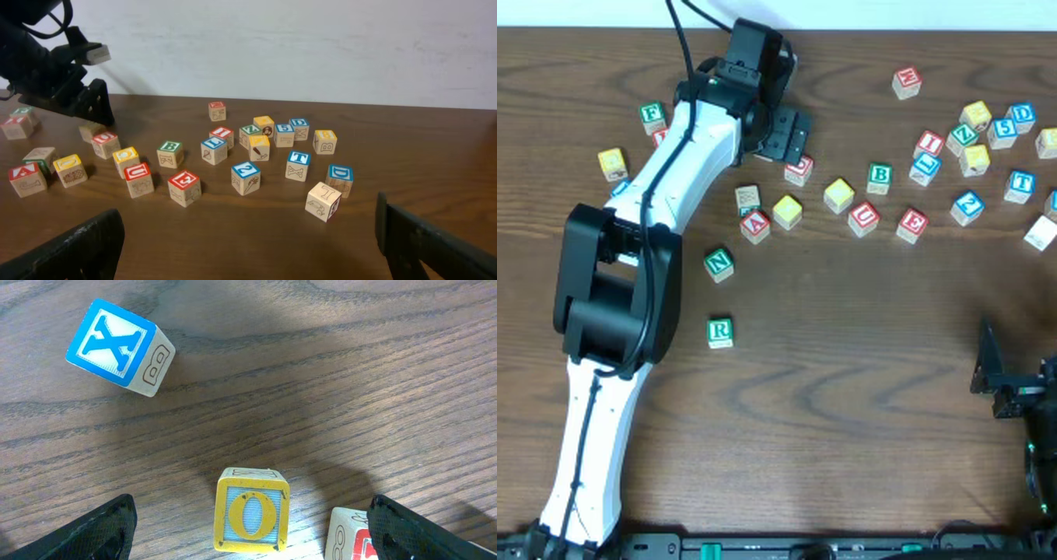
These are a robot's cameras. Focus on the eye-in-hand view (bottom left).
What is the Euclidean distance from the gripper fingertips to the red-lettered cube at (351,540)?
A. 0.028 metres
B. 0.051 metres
B. 0.051 metres
